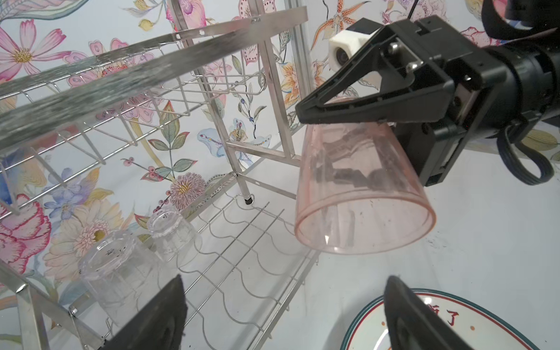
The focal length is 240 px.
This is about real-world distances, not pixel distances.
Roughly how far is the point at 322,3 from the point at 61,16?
55.8 centimetres

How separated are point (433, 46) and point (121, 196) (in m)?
0.545

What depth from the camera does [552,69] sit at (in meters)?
0.137

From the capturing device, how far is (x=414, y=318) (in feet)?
0.250

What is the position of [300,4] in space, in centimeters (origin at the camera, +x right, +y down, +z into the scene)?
(5.8, -45.5, 64.9)

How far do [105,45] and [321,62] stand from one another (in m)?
0.541

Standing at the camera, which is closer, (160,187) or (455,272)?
(455,272)

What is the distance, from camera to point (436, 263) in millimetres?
348

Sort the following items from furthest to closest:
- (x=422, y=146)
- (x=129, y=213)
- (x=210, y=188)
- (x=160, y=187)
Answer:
(x=210, y=188) > (x=160, y=187) > (x=129, y=213) > (x=422, y=146)

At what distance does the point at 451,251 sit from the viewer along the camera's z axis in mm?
356

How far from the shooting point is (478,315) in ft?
0.868

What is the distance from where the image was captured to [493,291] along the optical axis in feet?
1.003

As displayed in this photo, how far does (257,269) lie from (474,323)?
0.286m

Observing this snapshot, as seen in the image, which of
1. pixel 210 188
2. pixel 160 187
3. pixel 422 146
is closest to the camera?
pixel 422 146

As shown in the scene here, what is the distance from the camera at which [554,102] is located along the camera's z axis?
14.1cm

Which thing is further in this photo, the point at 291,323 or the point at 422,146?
the point at 291,323

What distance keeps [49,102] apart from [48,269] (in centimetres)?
47.4

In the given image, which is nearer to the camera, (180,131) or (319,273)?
(319,273)

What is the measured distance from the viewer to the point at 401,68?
0.450 ft

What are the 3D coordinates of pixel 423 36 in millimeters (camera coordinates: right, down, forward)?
(85, -77, 135)

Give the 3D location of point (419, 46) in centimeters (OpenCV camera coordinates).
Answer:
(8.0, -6.9, 13.0)

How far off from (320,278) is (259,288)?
95mm

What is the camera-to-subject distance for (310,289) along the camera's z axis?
36.5cm
